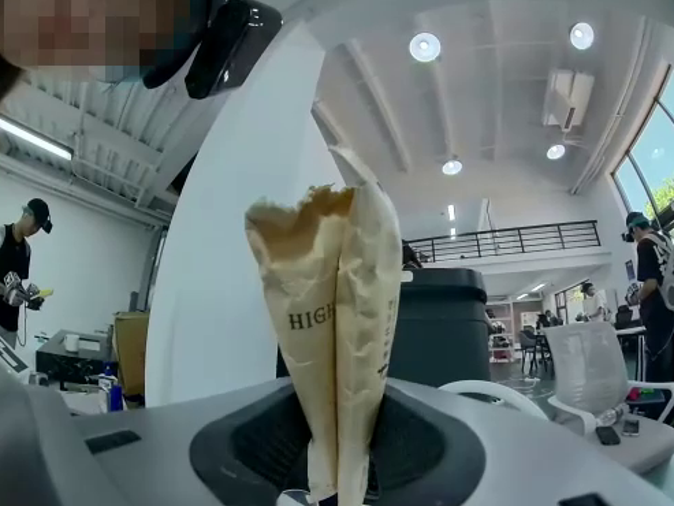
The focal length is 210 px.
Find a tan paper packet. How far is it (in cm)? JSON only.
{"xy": [369, 264], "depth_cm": 6.0}
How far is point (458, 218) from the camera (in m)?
5.15
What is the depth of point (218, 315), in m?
0.36
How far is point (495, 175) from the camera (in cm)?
432.3
